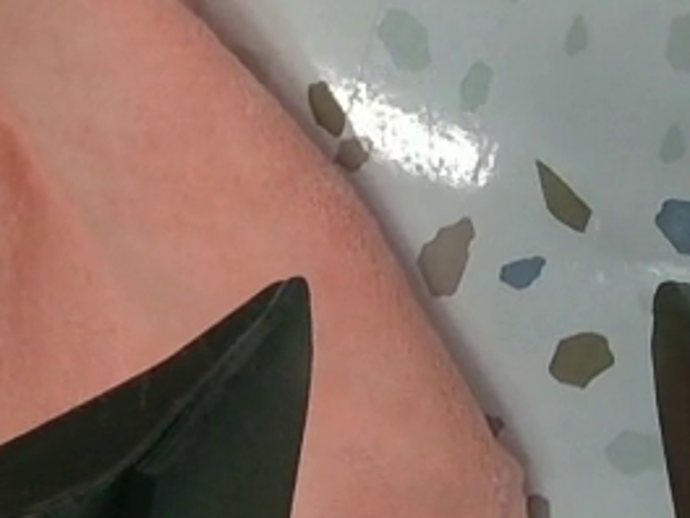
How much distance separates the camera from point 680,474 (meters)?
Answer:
0.125 m.
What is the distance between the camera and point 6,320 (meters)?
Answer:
0.305 m.
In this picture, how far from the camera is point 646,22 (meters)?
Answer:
0.211 m.
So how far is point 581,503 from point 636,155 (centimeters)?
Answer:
8.5 cm.
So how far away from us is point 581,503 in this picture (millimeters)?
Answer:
245 mm.
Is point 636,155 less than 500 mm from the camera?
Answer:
Yes.
